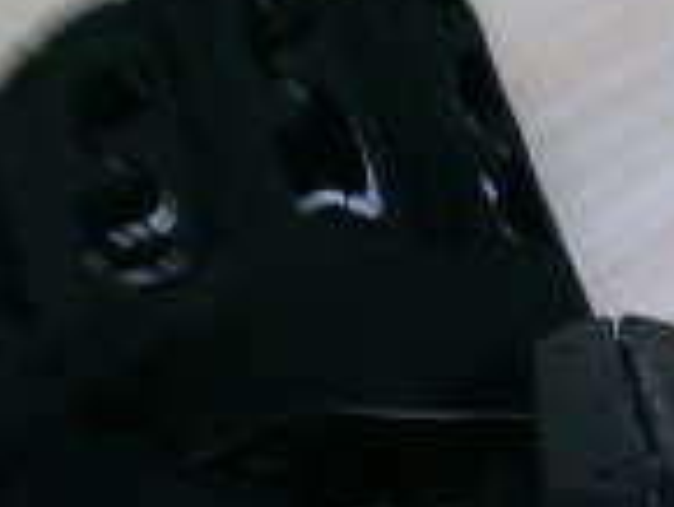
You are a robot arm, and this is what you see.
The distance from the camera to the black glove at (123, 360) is 96 millimetres.
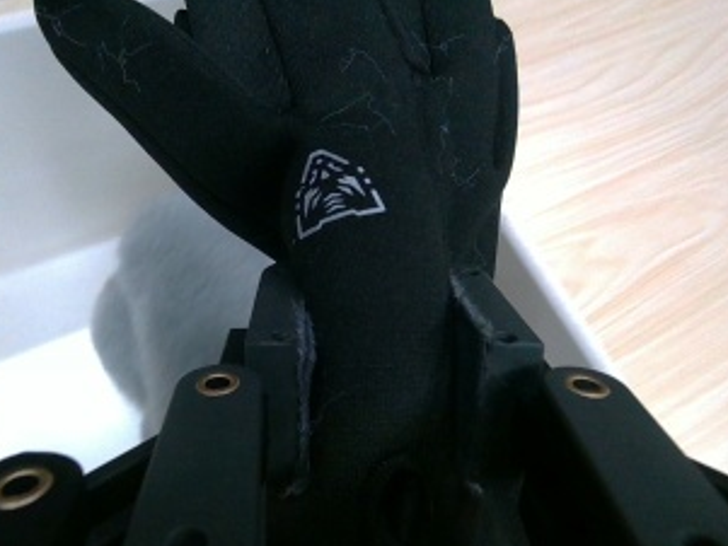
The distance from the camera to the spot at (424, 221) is 91 millimetres.
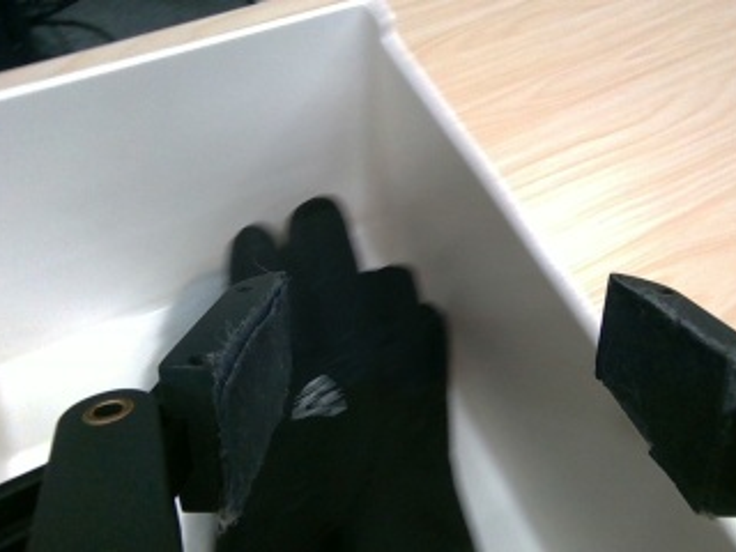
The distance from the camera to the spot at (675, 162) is 339 millimetres.
